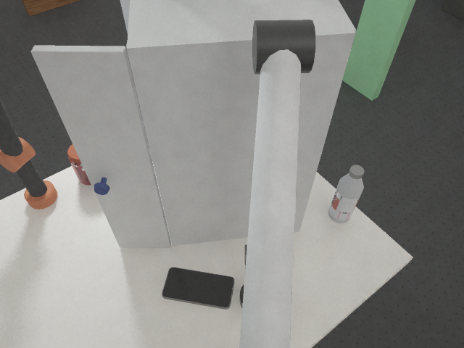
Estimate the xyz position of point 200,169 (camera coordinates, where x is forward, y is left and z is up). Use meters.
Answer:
(0.723, 0.058, 0.009)

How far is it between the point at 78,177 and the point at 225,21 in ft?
2.120

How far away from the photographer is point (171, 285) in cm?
86.2

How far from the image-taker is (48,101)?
7.553ft

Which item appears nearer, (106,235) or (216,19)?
(216,19)

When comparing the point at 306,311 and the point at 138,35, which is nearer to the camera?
the point at 138,35

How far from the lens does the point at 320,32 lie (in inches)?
21.18

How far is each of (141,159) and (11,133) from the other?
0.333m

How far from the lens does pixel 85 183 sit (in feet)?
3.371

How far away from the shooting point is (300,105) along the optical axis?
2.067ft

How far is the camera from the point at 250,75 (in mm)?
570

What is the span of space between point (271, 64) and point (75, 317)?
0.698 m

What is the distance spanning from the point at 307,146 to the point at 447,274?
1300 millimetres

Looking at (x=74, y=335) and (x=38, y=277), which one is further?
(x=38, y=277)

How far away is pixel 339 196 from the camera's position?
2.967ft

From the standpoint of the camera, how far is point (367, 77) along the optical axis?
2267 millimetres

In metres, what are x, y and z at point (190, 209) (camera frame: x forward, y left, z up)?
(0.820, 0.087, -0.074)
